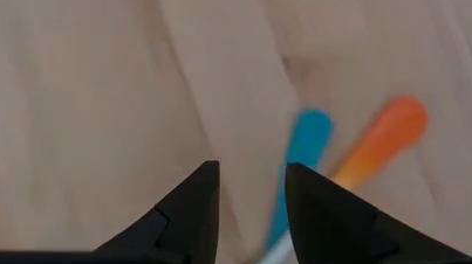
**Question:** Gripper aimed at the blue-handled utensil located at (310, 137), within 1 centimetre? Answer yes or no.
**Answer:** no

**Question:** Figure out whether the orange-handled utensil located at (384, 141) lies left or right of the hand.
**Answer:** right

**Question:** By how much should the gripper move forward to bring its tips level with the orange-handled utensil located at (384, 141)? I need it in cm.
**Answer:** 7.2 centimetres

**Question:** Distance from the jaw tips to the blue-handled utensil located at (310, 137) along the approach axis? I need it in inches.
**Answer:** 2.8 inches

